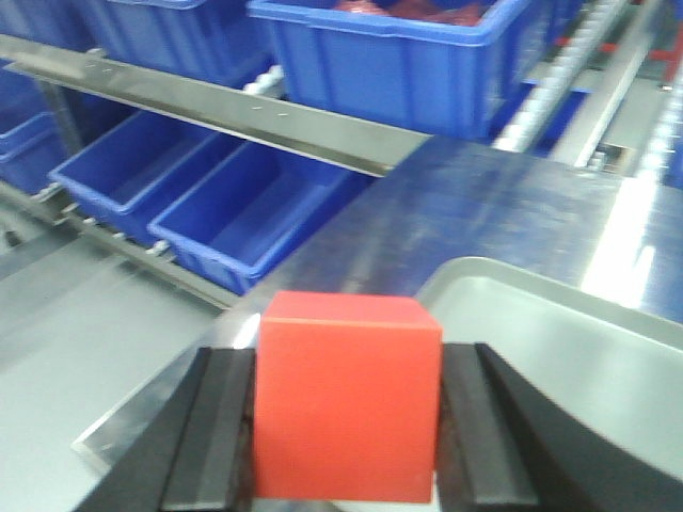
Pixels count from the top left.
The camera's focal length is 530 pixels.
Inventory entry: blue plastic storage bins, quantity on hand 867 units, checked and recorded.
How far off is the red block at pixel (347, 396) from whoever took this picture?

102 mm

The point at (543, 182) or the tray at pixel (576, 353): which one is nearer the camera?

the tray at pixel (576, 353)

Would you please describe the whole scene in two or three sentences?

A black gripper is holding a bright orange-red block above a shiny metal surface, with a pale grey-green tray lying beneath it. Behind the surface are metal racks holding several blue plastic bins, and one of the bins at the top contains some reddish items.

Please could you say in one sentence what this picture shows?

The picture shows a gripper with black fingers holding an orange-red block over a metal work surface, with blue bins on racks in the background.

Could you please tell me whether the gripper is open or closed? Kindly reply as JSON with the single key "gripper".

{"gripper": "closed"}

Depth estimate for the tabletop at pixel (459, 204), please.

540 mm

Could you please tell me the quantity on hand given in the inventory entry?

867 units

